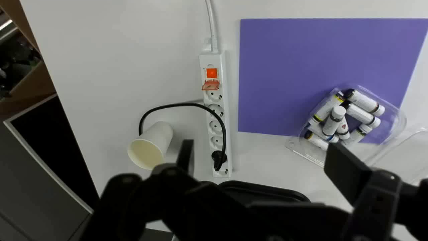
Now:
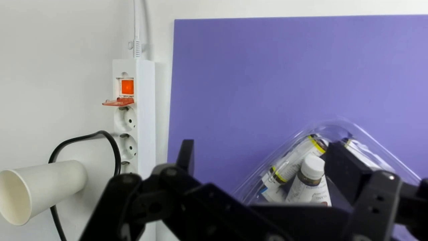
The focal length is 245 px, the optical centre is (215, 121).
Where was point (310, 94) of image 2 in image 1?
[336, 67]
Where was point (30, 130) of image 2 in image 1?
[116, 104]
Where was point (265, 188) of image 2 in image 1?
[310, 125]
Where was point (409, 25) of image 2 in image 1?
[398, 25]
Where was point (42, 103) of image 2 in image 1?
[124, 84]
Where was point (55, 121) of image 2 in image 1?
[139, 96]
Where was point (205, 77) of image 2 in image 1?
[265, 59]
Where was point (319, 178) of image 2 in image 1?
[341, 118]
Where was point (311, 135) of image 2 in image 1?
[336, 94]
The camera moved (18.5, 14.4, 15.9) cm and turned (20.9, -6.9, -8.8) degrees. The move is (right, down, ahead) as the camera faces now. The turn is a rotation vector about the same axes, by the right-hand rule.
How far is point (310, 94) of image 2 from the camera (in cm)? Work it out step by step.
In image 1: (336, 67)
Lens distortion: small
With the camera's turn undone = (336, 67) rotated by (-20.9, 6.9, 8.8) degrees = (376, 180)
Parallax in y = 180 - 94 = 86 px
Pixels from centre = 180 - 121 = 59 px
Depth = (focal length * move down - pixels from centre * move ahead) / parallax = (245 * 14.4 - 59 * 15.9) / 86 = (3528 - 938.1) / 86 = 2589.9 / 86 = 30.1 cm
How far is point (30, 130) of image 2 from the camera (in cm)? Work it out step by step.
In image 1: (116, 104)
Lens distortion: small
With the camera's turn undone = (116, 104) rotated by (-20.9, 6.9, 8.8) degrees = (143, 181)
Parallax in x = 143 - 30 = 113 px
Pixels from centre = 143 - 215 = -72 px
Depth = (focal length * move right - pixels from centre * move ahead) / parallax = (245 * 18.5 - (-72) * 15.9) / 113 = (4532.5 - (-1144.8)) / 113 = 5677.3 / 113 = 50.2 cm
